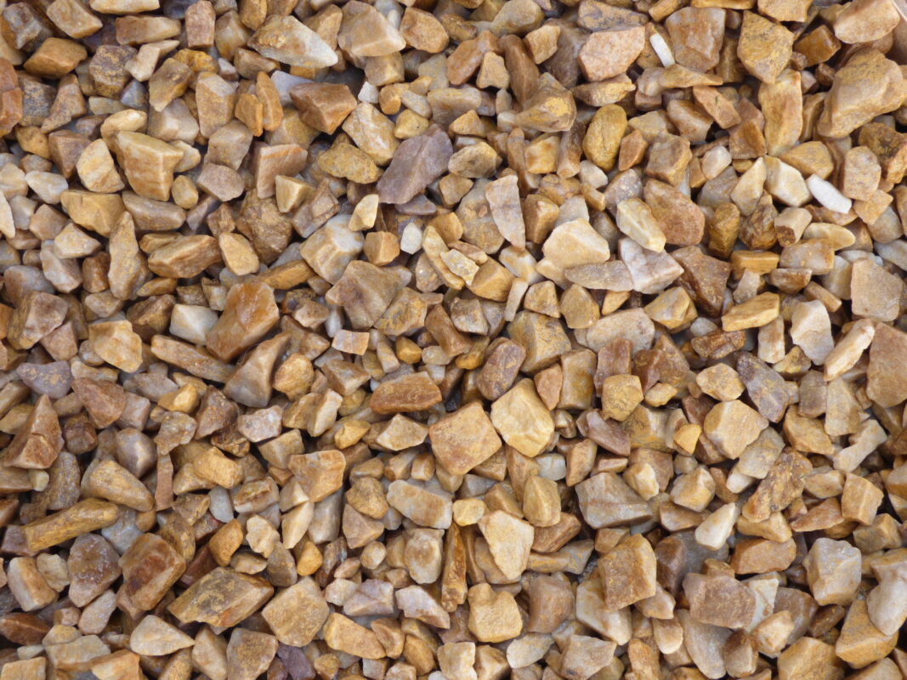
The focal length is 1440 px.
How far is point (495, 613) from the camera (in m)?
0.668
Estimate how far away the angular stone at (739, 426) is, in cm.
73.6
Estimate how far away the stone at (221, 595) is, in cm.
71.1
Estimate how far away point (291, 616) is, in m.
0.699
